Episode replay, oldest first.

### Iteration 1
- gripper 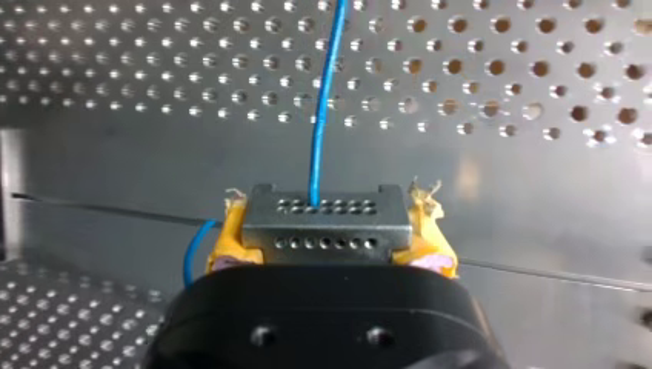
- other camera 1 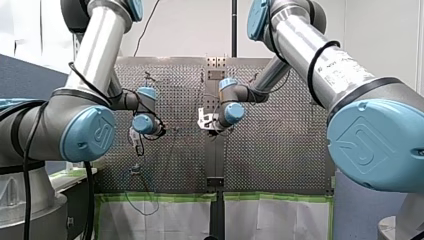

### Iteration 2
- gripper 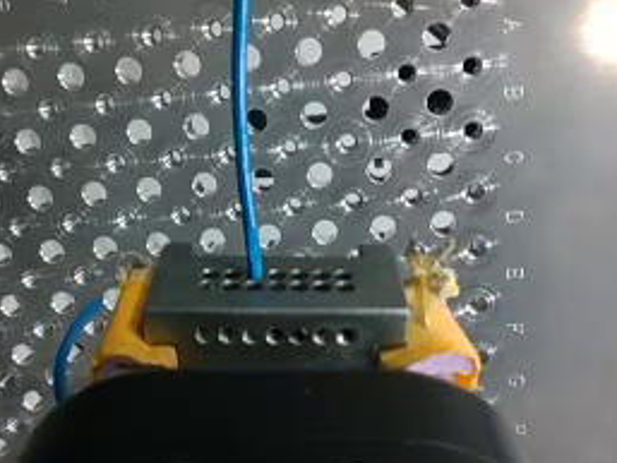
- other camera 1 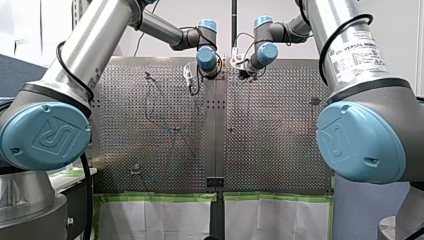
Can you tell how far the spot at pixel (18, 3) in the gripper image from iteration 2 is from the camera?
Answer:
23.7 centimeters
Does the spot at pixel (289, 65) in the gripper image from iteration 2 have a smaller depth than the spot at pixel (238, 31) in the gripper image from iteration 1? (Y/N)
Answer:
Y
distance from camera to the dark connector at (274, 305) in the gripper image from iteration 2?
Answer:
11.6 centimeters
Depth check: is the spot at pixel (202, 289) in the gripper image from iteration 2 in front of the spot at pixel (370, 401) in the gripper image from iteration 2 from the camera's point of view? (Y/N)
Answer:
N
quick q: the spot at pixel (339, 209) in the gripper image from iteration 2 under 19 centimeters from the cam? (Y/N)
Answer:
N
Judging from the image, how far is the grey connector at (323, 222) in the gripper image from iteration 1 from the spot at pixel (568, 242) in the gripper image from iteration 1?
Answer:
17.6 centimeters
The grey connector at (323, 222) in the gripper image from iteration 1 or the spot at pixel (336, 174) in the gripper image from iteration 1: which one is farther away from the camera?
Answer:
The spot at pixel (336, 174) in the gripper image from iteration 1
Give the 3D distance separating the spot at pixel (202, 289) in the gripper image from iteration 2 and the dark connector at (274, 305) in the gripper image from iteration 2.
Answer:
1.3 centimeters
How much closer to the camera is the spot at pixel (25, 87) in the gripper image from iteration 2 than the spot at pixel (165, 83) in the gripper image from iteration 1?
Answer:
6.1 centimeters
